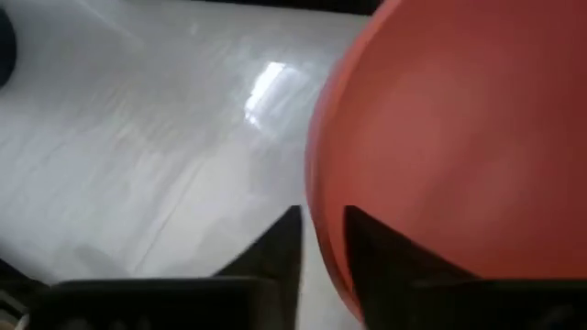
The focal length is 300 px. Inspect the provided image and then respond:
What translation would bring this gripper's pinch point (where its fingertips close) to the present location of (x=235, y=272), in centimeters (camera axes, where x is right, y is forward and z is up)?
(-2.3, -4.9, -0.2)

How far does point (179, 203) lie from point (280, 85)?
0.121 meters

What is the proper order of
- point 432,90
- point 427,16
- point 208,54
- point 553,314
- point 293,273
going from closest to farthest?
point 553,314 < point 293,273 < point 427,16 < point 432,90 < point 208,54

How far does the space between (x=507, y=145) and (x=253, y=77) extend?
0.167 metres

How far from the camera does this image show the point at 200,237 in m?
0.237

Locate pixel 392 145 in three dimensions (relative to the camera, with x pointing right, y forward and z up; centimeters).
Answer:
(4.7, 14.6, 1.1)

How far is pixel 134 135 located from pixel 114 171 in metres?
0.034

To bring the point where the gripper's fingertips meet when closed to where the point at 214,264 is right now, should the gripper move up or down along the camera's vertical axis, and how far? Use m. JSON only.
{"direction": "down", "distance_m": 0.058}

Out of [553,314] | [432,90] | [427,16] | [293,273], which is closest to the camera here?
[553,314]

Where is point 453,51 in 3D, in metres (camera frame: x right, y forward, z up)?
(0.071, 0.133, 0.053)

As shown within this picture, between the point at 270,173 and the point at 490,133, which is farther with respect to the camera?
the point at 270,173

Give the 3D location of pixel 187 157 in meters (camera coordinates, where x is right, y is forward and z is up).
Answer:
(-0.084, 0.230, 0.008)

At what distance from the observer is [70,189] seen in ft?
0.771

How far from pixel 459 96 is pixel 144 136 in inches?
8.47

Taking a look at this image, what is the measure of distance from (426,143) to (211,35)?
0.553 ft

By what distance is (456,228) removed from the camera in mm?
157

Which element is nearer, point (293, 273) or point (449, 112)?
point (293, 273)

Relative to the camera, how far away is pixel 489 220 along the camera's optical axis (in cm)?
15.9

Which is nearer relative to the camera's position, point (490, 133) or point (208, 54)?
point (490, 133)

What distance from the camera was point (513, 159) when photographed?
15.6 centimetres

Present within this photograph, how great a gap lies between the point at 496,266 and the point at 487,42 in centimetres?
11.0

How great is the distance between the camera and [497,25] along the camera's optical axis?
0.127m

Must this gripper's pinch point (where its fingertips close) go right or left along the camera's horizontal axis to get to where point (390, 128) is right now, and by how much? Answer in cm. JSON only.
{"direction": "right", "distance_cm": 3.5}

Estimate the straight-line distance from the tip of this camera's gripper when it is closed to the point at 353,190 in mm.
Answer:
33

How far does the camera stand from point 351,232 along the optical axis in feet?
0.291

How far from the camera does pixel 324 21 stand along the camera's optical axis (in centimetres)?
21.3

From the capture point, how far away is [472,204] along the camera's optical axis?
160mm
